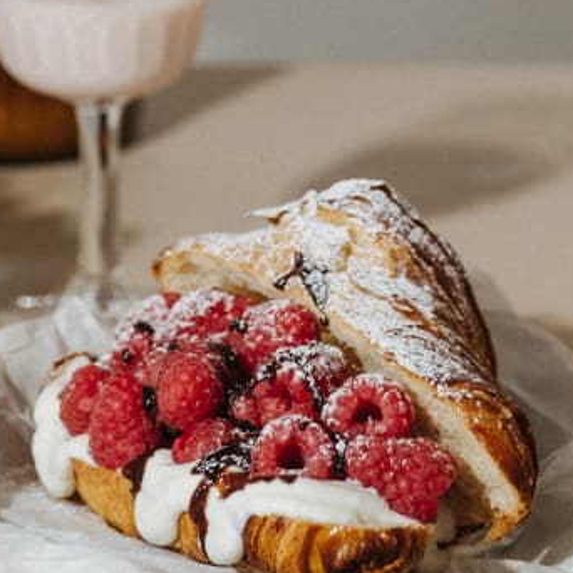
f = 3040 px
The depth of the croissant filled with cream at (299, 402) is 30 in.
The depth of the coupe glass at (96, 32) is 38 in.
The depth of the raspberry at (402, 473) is 29 in.
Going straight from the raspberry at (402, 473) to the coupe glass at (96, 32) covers 11 in.
